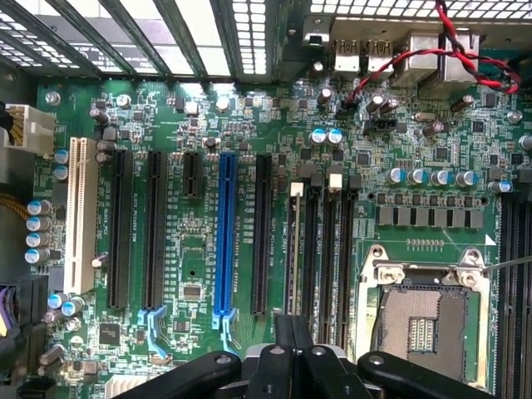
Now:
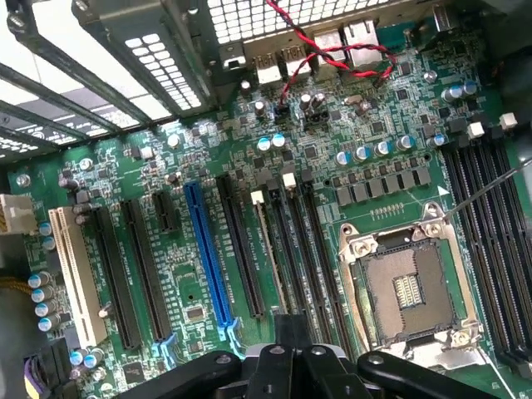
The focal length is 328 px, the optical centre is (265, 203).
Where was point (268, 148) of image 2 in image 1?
[322, 141]
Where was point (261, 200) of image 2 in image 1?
[301, 194]
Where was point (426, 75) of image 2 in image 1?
[509, 113]
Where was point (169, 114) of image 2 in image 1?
[228, 74]
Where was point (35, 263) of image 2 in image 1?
[40, 189]
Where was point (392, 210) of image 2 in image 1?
[430, 245]
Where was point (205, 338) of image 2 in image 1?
[195, 320]
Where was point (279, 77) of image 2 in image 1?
[357, 69]
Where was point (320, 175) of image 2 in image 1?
[366, 186]
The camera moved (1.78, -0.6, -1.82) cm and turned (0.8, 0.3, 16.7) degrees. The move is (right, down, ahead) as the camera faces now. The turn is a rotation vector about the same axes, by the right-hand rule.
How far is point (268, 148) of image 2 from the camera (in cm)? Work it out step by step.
Match in image 1: (322, 141)
Lens distortion: small
With the camera's turn undone = (322, 141) rotated by (-0.8, -0.3, -16.7) degrees = (301, 132)
Disparity in x = 301 - 268 = 33 px
Pixels from centre = 301 - 265 = 36 px
Depth = (focal length * move right - pixels from centre * move ahead) / disparity = (328 * 1.78 - 36 * (-1.82)) / 33 = (583.84 - (-65.52)) / 33 = 649.36 / 33 = 19.7 cm
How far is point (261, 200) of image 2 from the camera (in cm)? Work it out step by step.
Match in image 1: (301, 194)
Lens distortion: small
With the camera's turn undone = (301, 194) rotated by (-0.8, -0.3, -16.7) degrees = (296, 189)
Disparity in x = 296 - 261 = 35 px
Pixels from centre = 296 - 265 = 31 px
Depth = (focal length * move right - pixels from centre * move ahead) / disparity = (328 * 1.78 - 31 * (-1.82)) / 35 = (583.84 - (-56.42)) / 35 = 640.26 / 35 = 18.3 cm
